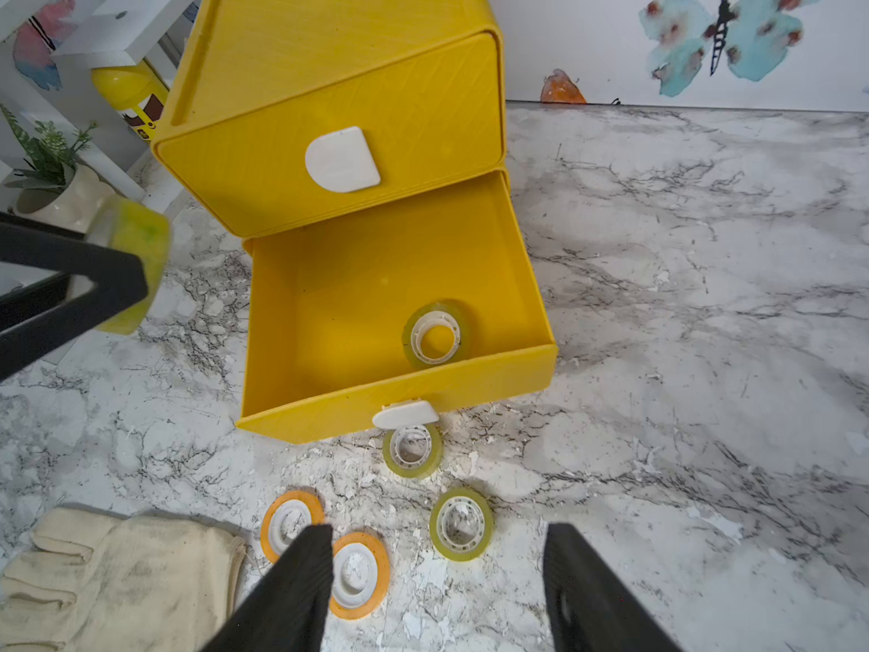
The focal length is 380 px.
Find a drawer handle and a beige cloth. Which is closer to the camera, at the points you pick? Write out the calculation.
Drawer handle: at (340, 164), depth ≈ 20.9 cm
Beige cloth: at (119, 600), depth ≈ 31.7 cm
Comparison: 20.9 < 31.7
Answer: drawer handle
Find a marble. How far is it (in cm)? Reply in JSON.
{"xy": [740, 436], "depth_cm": 27.5}
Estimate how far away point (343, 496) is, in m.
0.322
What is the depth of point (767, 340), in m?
0.298
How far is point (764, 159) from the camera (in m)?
0.370
